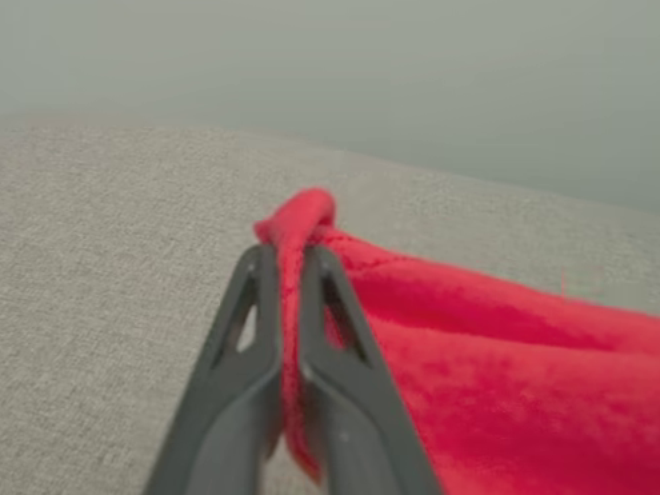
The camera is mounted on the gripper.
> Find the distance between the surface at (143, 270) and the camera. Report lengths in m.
0.263 meters
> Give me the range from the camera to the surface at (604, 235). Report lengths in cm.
32.6 centimeters
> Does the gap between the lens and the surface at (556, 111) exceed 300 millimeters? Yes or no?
yes
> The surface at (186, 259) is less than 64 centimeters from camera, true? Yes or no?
yes
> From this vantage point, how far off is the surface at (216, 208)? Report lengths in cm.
30.5 centimeters
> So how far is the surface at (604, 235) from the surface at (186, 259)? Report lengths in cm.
20.0 centimeters
